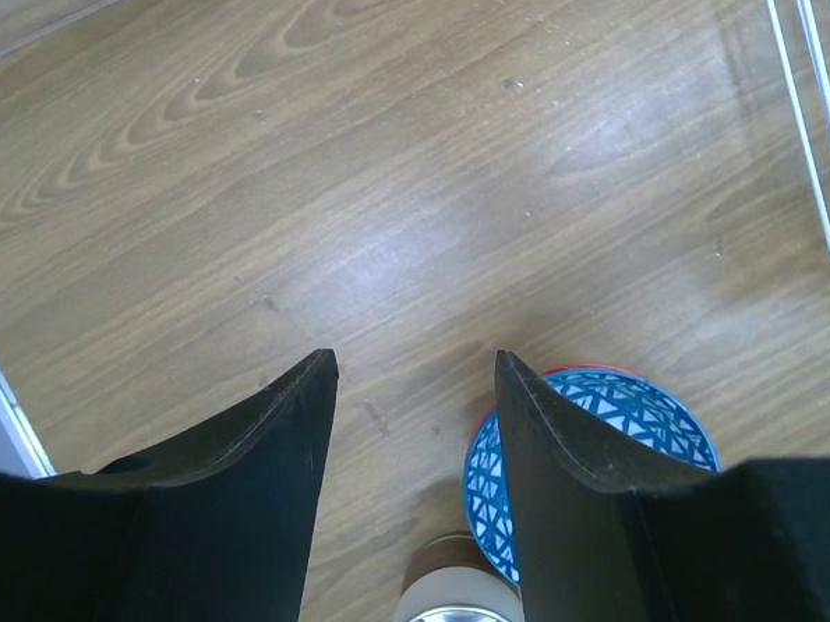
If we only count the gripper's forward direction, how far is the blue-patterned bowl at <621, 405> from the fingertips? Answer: 39mm
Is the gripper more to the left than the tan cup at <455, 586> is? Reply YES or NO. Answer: YES
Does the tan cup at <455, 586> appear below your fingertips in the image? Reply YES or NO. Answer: YES
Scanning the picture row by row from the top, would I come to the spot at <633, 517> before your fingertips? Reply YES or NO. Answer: NO
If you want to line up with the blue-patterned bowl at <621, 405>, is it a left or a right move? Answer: Right
